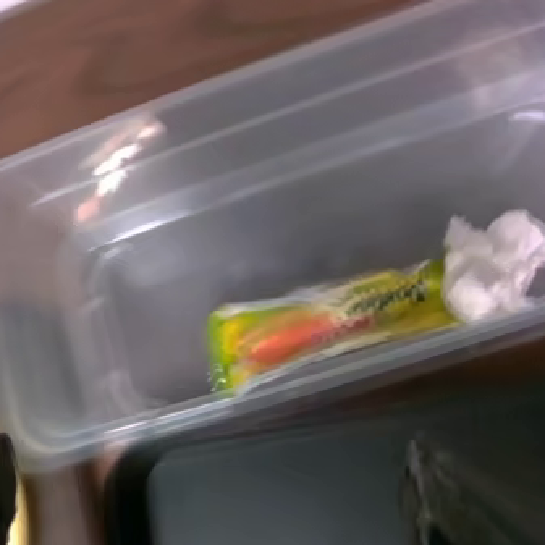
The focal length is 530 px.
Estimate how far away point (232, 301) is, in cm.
29.7
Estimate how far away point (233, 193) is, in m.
0.315
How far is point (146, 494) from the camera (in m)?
0.283
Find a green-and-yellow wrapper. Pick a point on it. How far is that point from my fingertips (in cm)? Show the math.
Where the fingertips would meet: pixel (200, 481), depth: about 9.5 cm
Green-and-yellow wrapper: pixel (274, 333), depth: about 26.0 cm
Ahead = object depth - fingertip depth = 26.0 - 9.5 = 16.5 cm
Right of the fingertips: about 3.6 cm
Down from the fingertips: about -1.2 cm
Total distance = sqrt(ahead^2 + right^2 + down^2) = sqrt(16.5^2 + 3.6^2 + (-1.2)^2) = 16.9 cm
